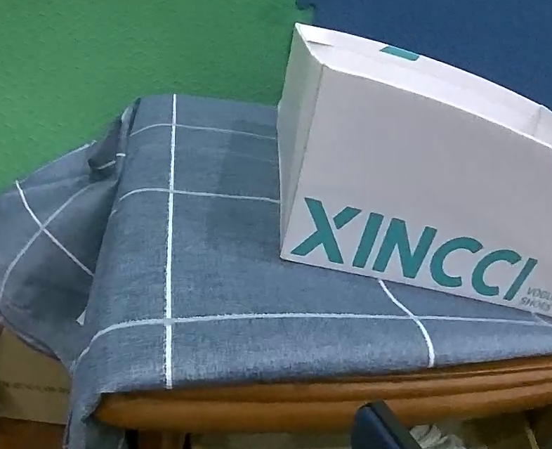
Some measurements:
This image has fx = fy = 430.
The spot at pixel (5, 65) vs the spot at pixel (454, 173): is the first one farther from the camera? Reply YES or NO. YES
Is the spot at pixel (114, 294) located more distant from the camera compared to the spot at pixel (63, 91)? Reply YES or NO. NO
What distance is the spot at pixel (374, 199) from the camera at? No need to be exact. approx. 232 mm
